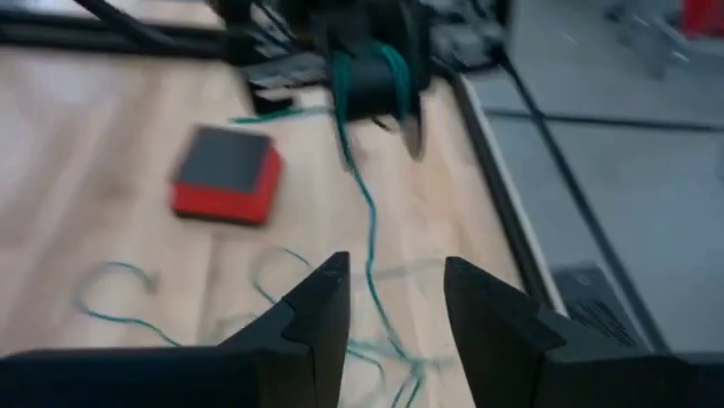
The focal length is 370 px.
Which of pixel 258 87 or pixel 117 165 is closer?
pixel 258 87

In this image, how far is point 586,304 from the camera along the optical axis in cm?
63.6

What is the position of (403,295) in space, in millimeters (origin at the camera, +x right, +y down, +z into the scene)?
(46, 102, 410)

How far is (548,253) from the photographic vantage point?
1.416 m

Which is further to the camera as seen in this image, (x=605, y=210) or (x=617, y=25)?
(x=617, y=25)

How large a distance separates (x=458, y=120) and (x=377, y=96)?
18.55 inches

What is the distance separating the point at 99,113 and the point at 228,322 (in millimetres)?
355

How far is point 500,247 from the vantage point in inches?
18.35

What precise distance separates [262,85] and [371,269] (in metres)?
0.249

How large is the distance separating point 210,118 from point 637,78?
2759 mm

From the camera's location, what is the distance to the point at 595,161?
1.781 m

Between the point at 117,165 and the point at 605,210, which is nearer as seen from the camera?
the point at 117,165

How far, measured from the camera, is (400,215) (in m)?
0.474

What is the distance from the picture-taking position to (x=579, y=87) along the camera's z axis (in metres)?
2.159

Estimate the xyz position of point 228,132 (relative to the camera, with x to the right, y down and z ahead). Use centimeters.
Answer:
(-15.9, -8.6, 43.9)

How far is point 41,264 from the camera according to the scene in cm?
37.1

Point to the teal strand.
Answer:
(371, 218)

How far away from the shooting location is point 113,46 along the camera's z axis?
22.35 inches
